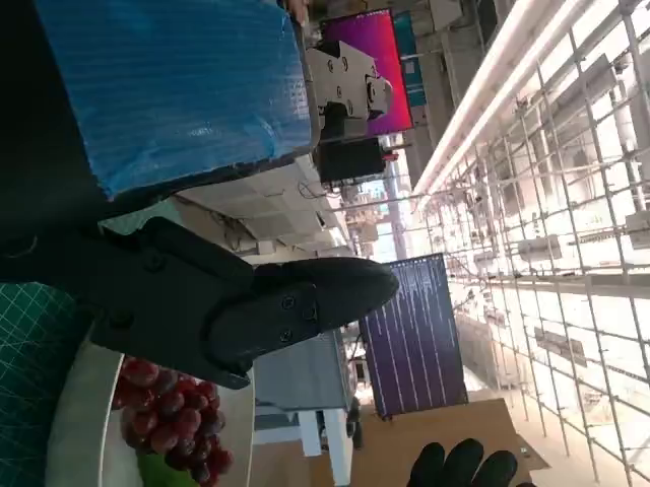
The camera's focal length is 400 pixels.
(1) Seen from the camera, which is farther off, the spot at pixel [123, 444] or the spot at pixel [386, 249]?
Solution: spot at pixel [386, 249]
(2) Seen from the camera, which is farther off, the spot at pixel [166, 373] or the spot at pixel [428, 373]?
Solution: spot at pixel [428, 373]
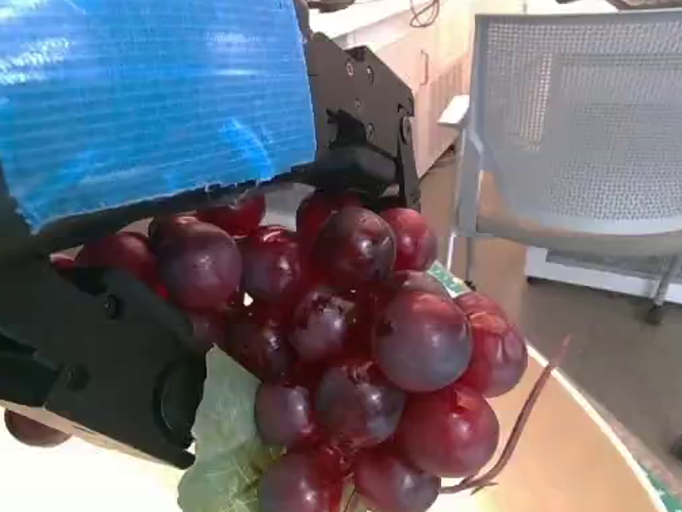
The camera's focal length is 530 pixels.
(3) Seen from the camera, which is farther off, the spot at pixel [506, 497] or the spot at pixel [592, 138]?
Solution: spot at pixel [592, 138]
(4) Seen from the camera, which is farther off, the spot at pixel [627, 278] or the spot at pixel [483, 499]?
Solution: spot at pixel [627, 278]
